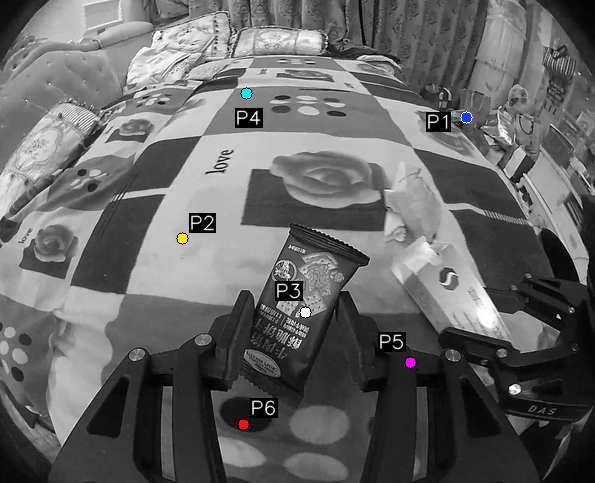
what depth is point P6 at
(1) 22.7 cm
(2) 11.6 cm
(2)
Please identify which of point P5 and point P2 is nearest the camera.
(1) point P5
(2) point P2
(1)
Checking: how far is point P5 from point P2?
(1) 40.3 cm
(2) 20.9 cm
(2)
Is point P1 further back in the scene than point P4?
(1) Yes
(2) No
(1)
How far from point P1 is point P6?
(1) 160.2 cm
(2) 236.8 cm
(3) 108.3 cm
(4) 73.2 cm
(2)
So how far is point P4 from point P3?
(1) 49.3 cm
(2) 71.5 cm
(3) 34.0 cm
(1)
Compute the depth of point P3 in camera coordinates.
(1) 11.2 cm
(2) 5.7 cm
(1)
